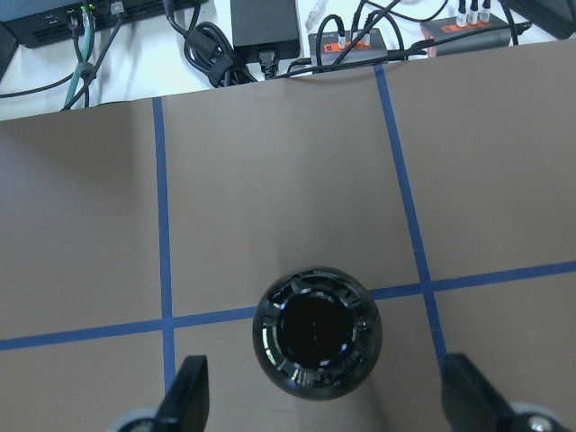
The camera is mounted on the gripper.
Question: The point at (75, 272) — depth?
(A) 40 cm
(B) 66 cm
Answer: A

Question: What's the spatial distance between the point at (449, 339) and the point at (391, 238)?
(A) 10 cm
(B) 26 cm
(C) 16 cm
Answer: A

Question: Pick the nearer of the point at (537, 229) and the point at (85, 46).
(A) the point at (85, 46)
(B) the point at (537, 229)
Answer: B

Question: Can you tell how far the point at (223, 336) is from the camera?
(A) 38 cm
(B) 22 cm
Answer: A

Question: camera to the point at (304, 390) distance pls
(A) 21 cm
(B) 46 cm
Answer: A

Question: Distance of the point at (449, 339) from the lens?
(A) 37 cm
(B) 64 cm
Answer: A

